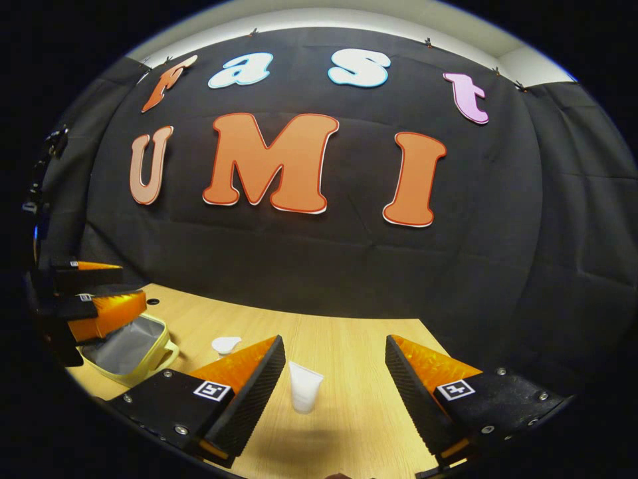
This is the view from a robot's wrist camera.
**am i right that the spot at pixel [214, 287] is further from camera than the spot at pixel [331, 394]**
Yes

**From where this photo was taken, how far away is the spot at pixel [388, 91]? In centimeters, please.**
~44.7 centimeters

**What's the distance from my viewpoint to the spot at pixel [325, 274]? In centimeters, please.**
~61.4 centimeters

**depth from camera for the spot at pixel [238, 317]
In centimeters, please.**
~62.3 centimeters

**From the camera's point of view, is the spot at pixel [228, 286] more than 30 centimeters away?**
Yes

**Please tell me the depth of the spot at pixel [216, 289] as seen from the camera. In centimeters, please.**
~67.6 centimeters

